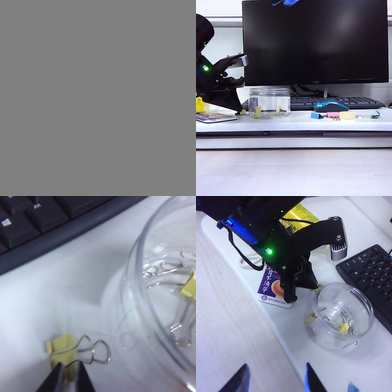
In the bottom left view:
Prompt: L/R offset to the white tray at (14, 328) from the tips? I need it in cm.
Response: 3.9 centimeters left

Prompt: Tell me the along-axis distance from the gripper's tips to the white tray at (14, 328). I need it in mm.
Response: 30 millimeters

